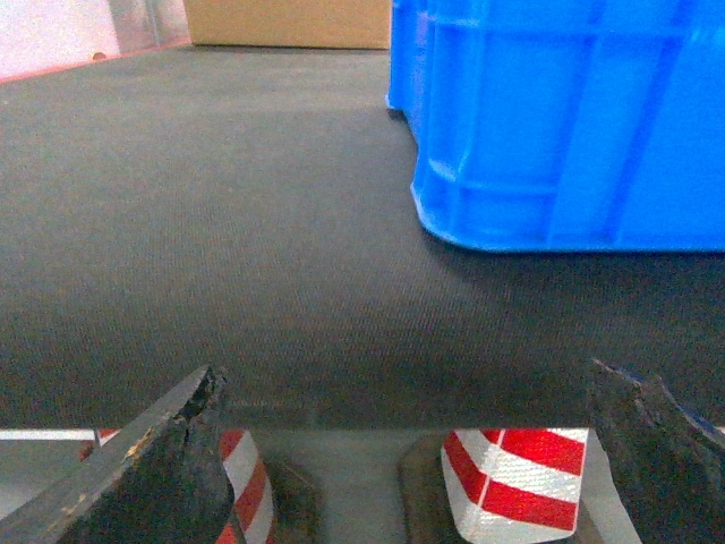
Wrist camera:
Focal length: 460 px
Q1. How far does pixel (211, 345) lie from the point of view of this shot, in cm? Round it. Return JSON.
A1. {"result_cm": 19}

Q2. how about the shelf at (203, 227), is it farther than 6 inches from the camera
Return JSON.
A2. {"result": true}

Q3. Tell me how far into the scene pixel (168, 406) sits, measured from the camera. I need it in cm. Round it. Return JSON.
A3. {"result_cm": 8}

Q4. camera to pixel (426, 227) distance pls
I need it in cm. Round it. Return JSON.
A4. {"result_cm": 22}

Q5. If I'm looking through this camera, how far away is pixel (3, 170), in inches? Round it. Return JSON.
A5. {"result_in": 13}

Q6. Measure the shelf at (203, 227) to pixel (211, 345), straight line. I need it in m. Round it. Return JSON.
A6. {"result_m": 0.09}

